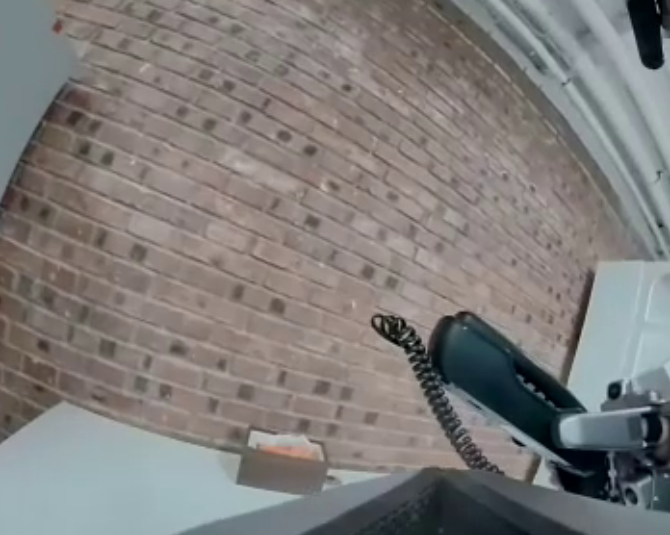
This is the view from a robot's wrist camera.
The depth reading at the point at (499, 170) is 40.3 in.
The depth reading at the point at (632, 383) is 6.3 in.
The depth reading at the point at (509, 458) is 37.5 in.
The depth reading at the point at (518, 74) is 43.7 in.
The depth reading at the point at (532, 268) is 41.1 in.
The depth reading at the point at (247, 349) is 29.8 in.
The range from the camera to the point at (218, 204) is 30.2 in.
